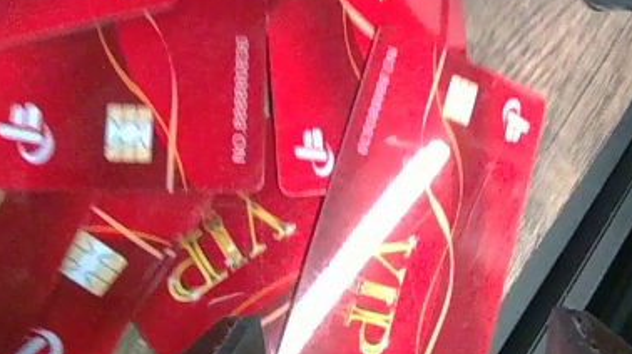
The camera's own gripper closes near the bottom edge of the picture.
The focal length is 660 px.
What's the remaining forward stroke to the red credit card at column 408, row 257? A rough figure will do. 0.06 m
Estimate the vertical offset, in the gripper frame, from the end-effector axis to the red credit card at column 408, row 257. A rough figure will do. 0.03 m down
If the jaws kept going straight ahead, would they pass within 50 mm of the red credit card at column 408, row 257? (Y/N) Y
